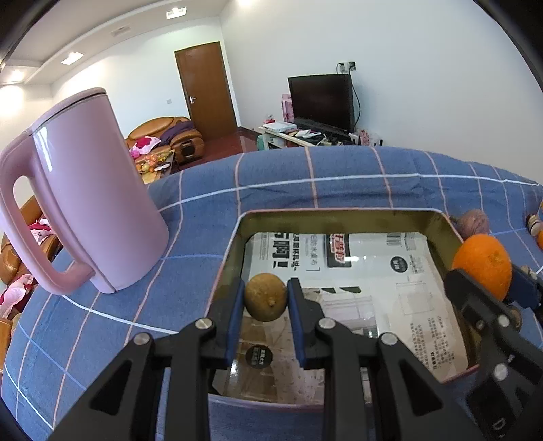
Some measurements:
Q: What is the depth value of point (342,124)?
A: 1298 millimetres
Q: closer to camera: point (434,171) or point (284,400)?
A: Point (284,400)
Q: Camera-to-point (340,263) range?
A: 180 millimetres
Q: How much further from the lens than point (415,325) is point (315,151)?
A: 121 millimetres
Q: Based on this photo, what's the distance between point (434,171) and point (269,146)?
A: 2148 millimetres
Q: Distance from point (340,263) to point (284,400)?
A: 125 millimetres
